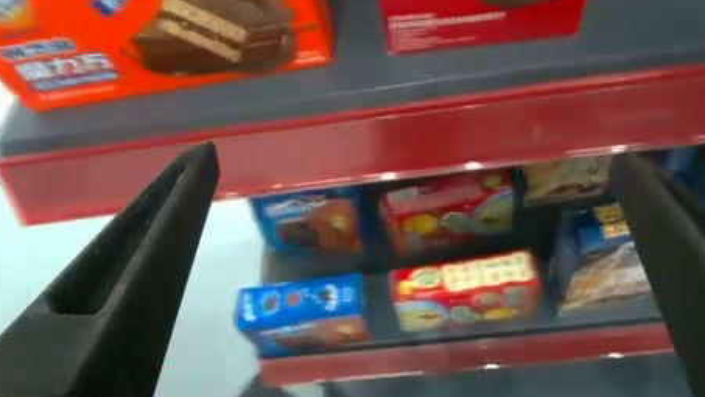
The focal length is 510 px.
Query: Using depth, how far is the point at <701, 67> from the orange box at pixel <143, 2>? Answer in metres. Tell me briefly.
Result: Approximately 0.250 meters.
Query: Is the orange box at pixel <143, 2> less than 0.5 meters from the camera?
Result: Yes
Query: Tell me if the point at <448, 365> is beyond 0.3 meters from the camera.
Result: Yes
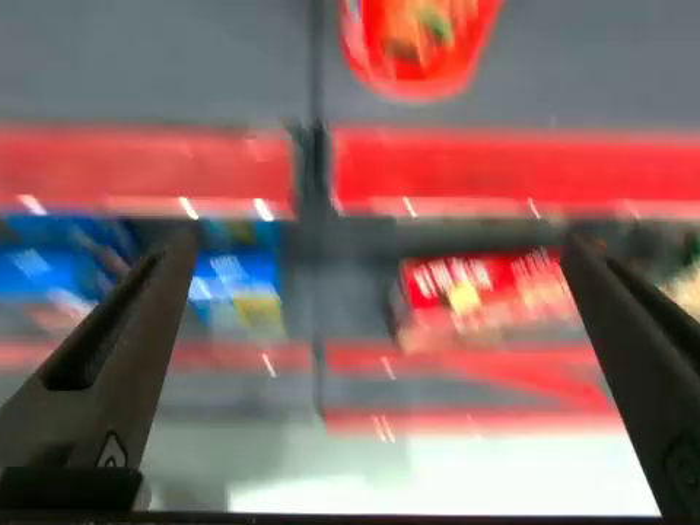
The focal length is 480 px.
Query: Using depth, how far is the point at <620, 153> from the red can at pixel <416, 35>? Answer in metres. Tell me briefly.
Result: Approximately 0.113 meters.
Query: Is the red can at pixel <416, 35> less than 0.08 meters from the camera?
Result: No
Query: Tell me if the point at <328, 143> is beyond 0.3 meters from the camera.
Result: No
